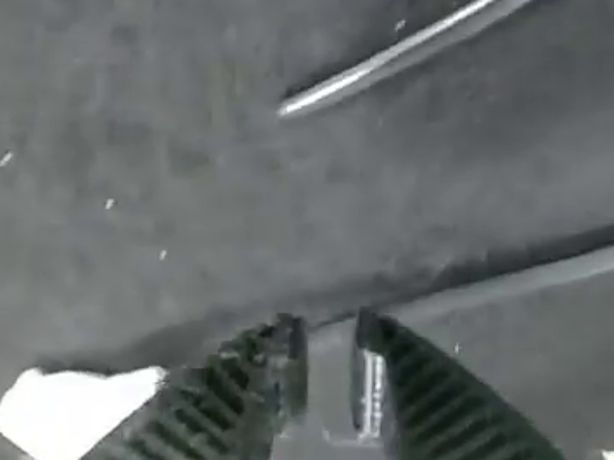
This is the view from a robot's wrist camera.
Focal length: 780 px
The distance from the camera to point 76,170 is 5.8in.
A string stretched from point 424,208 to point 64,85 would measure 2.6in.
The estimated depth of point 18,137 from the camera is 5.7in.
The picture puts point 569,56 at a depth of 5.0in.
